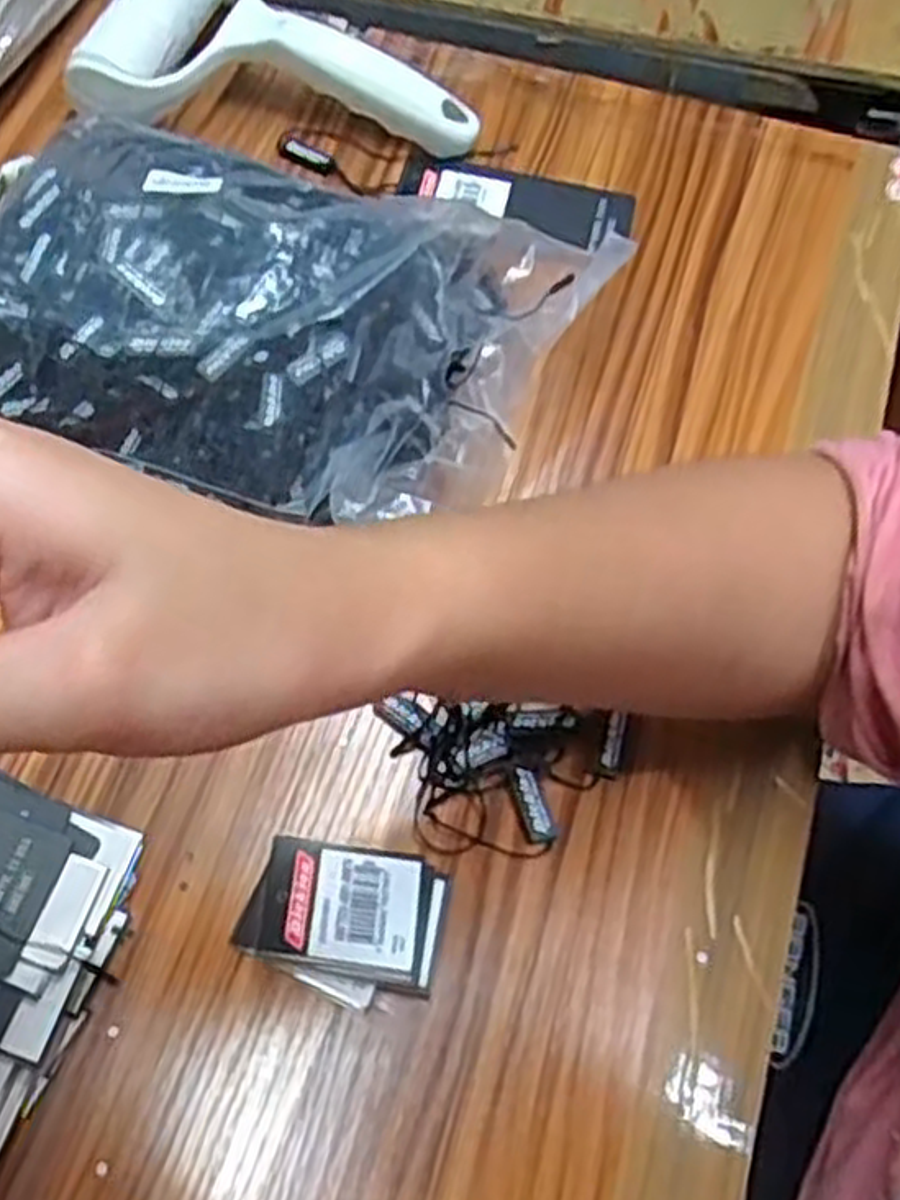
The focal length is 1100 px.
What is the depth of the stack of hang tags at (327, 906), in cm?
35.6
